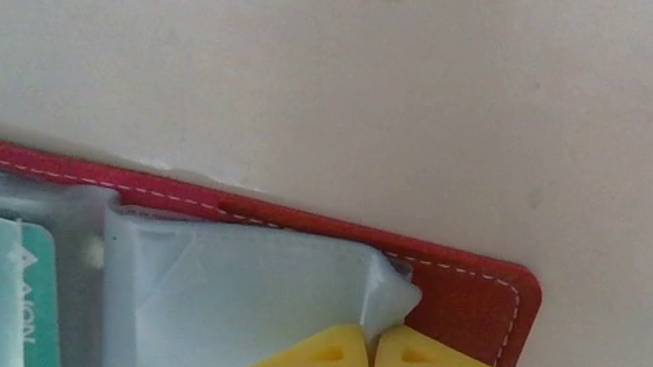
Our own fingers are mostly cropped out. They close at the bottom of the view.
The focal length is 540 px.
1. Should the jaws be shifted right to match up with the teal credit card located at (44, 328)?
no
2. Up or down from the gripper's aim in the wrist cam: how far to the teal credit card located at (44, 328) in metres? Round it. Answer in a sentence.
It's 0.01 metres up.
